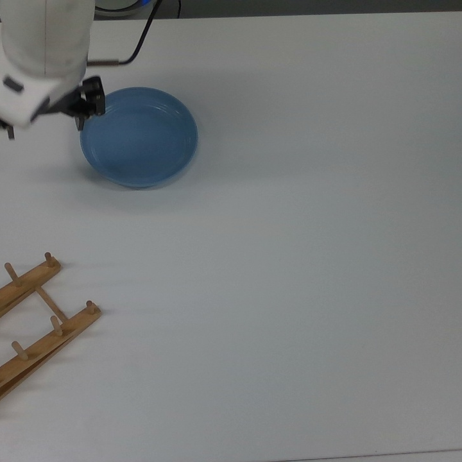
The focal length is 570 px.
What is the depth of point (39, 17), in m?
0.484
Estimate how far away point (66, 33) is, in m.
0.511
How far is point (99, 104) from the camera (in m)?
0.734
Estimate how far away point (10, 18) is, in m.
0.502
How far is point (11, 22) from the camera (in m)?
0.506
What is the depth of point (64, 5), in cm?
47.8
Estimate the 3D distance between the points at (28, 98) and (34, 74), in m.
0.025
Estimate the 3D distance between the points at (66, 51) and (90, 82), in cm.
16.6
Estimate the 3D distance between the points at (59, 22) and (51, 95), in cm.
10.9
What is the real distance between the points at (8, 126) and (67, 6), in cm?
28.0
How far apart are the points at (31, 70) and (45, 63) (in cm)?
2.0
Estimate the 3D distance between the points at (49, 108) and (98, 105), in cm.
9.4
